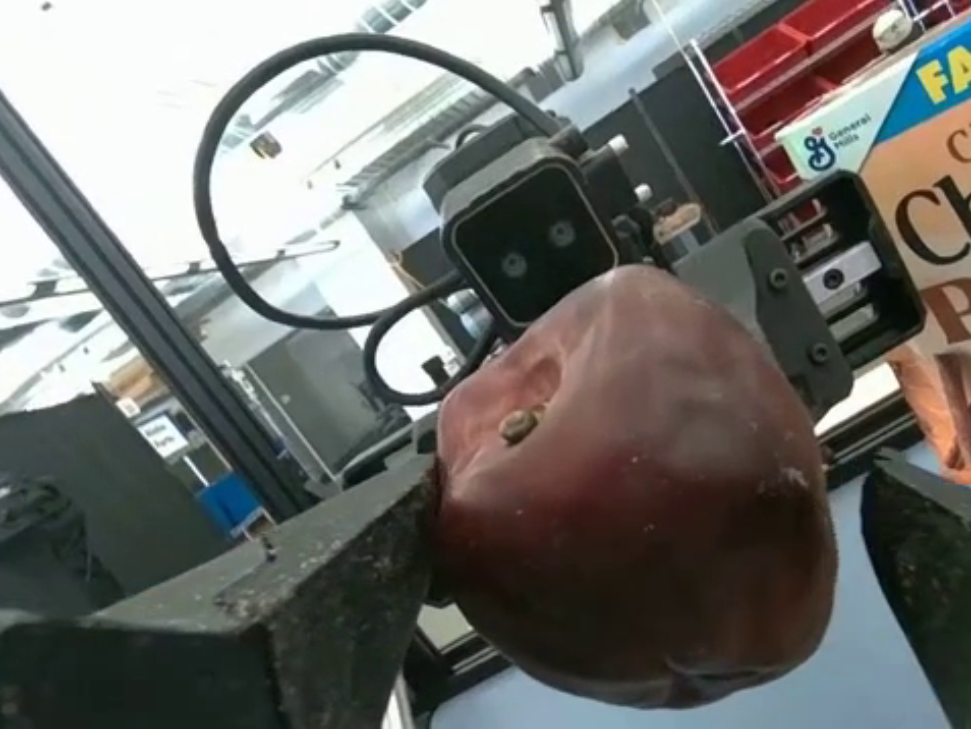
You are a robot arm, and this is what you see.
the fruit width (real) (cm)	5.7
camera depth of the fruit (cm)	8.4
